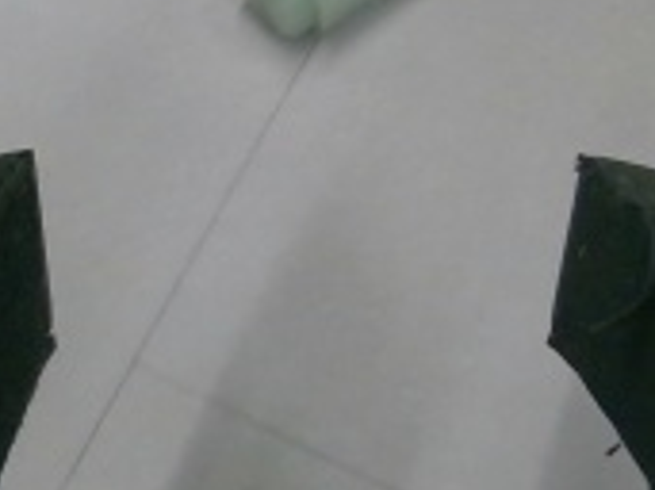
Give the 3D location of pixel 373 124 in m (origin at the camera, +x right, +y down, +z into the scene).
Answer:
(0.009, -0.024, 0.174)

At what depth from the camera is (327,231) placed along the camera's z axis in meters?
0.164

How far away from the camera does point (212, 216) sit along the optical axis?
166mm

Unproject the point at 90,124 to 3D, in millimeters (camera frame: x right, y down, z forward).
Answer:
(-51, -26, 176)

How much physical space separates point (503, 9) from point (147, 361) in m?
0.106

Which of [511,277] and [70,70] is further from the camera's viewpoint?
[70,70]

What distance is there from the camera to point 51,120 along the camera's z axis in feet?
0.579

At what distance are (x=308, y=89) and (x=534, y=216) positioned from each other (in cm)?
5.3

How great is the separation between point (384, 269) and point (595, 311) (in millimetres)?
58

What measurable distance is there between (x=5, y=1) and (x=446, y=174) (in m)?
0.109

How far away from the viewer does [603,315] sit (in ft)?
0.348

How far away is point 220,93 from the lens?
0.583ft

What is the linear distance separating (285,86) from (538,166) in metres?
0.054

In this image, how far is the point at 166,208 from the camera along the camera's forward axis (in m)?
0.167

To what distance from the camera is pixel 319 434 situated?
0.148 m

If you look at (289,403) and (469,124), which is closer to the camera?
(289,403)

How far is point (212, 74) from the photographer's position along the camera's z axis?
0.180m

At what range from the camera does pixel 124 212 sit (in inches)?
6.57

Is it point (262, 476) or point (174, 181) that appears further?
point (174, 181)

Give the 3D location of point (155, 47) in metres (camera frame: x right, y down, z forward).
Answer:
(-0.038, -0.043, 0.183)

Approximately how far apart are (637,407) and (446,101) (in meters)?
0.091
